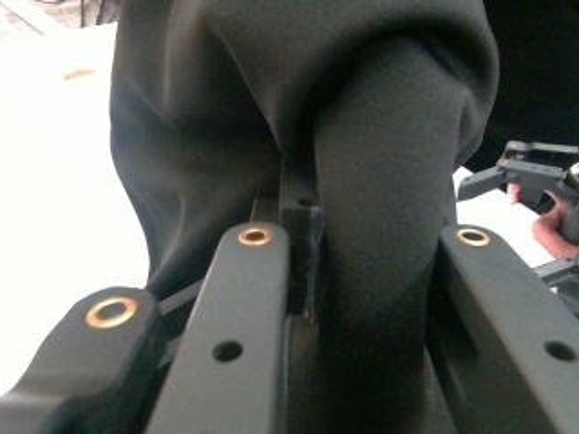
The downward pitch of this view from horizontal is 45 deg.
